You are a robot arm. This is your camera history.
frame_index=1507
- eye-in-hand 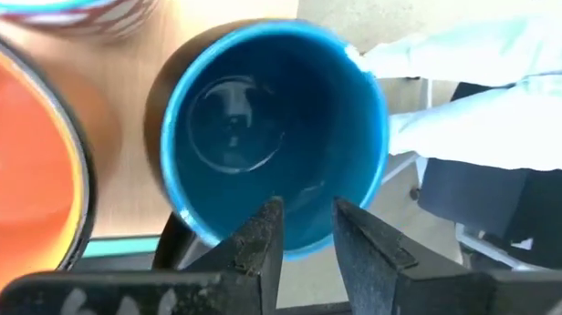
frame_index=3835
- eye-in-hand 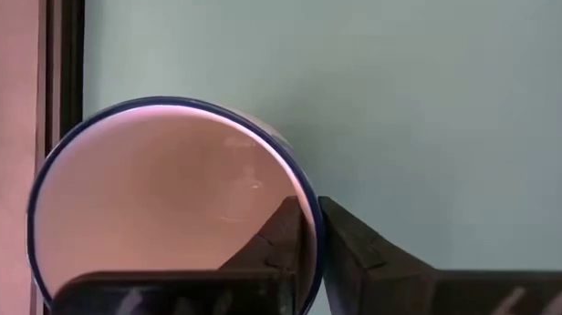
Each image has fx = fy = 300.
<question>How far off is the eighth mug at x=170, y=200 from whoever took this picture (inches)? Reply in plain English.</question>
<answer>5.2 inches, roughly.</answer>
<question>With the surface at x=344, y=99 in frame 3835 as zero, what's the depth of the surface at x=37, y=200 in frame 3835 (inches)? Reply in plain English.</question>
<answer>Roughly -3.2 inches.</answer>
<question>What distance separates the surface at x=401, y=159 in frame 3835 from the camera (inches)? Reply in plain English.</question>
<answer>Looks like 6.8 inches.</answer>
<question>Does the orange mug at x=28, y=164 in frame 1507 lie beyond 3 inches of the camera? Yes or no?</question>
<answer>Yes</answer>
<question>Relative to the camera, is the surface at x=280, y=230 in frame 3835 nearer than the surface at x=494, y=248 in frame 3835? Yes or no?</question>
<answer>Yes</answer>
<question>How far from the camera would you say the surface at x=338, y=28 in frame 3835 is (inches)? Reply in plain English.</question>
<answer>6.9 inches or so.</answer>
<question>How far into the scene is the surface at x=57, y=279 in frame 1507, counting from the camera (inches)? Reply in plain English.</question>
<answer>The depth is 1.4 inches.</answer>
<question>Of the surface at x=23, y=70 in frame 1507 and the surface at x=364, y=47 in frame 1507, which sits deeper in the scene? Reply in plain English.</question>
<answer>The surface at x=364, y=47 in frame 1507 is the more distant one.</answer>
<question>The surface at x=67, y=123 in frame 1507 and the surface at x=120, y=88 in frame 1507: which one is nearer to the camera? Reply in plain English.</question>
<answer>Closer: the surface at x=67, y=123 in frame 1507</answer>
